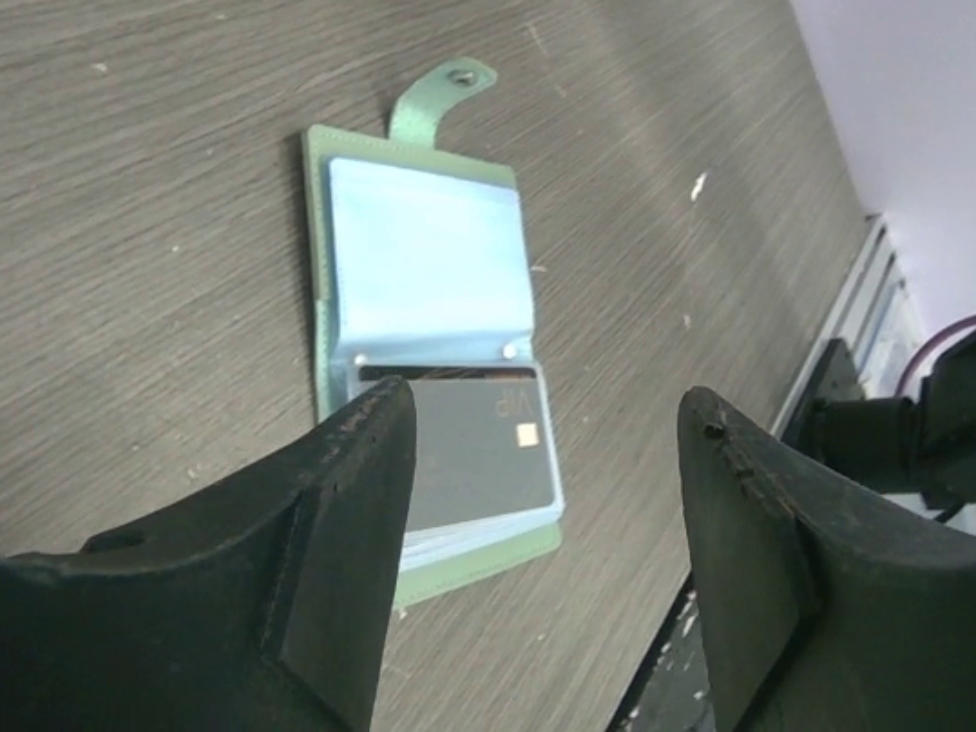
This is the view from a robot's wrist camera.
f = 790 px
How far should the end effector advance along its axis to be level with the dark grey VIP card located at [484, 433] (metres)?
Approximately 0.063 metres

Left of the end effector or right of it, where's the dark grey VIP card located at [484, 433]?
Left

